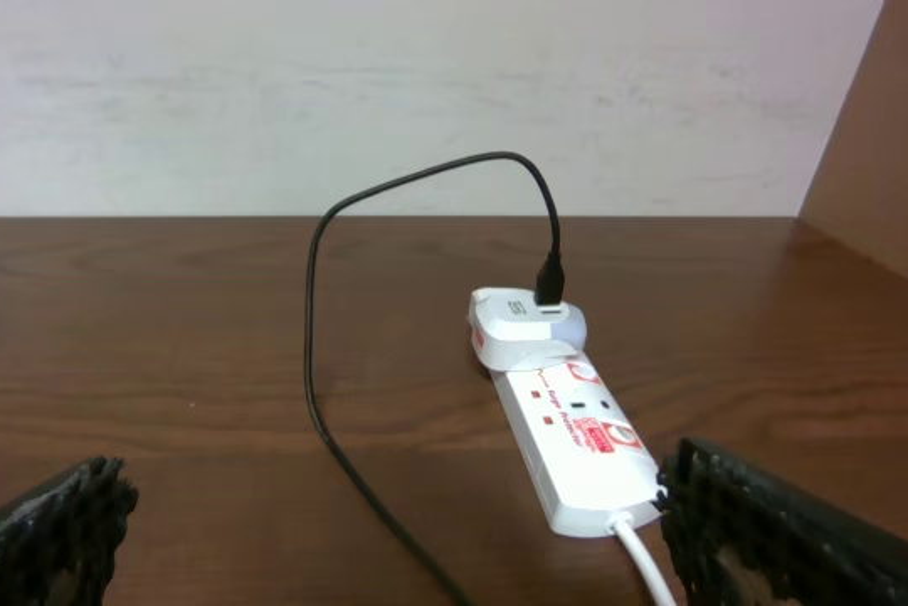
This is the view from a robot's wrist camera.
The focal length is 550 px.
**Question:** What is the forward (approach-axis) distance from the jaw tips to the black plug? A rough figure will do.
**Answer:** ~25 cm

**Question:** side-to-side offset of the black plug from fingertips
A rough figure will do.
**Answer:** 11 cm right

